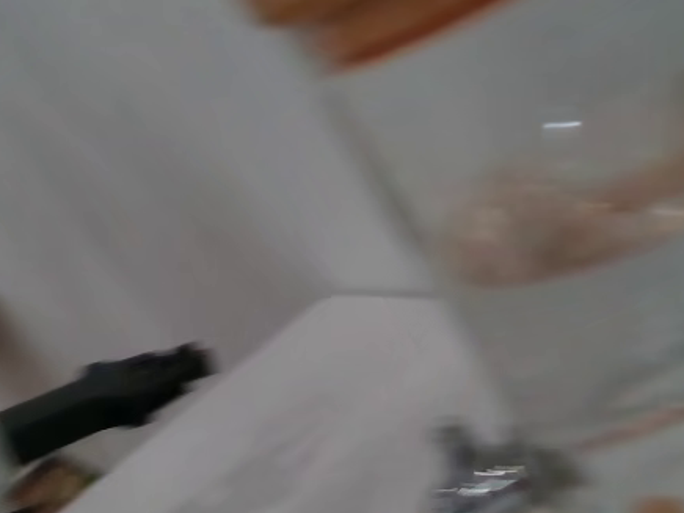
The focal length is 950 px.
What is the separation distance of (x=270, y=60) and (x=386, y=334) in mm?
266

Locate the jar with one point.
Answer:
(633, 239)

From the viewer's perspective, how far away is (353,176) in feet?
2.877

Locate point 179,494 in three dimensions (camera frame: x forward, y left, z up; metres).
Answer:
(0.776, 0.129, -0.190)

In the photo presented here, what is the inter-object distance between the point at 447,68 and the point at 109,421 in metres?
0.288

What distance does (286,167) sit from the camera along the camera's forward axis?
3.098 ft

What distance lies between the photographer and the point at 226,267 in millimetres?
1170

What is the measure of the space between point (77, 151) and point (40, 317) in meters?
0.602

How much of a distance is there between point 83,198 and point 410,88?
78.9 centimetres

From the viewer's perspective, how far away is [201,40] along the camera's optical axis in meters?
0.905

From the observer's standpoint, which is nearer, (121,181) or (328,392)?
(328,392)

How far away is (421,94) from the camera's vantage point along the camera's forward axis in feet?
2.057

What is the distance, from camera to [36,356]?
1914 millimetres

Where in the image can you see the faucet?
(483, 482)

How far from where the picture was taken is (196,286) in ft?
4.111

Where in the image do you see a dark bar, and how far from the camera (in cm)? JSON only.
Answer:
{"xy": [107, 396], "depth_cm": 49.1}

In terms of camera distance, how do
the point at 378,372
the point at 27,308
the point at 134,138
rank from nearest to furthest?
the point at 378,372 → the point at 134,138 → the point at 27,308

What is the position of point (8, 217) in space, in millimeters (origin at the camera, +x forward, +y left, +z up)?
(1554, 530, 63)

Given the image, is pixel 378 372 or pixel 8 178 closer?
pixel 378 372

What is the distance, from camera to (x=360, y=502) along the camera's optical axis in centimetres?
63.6
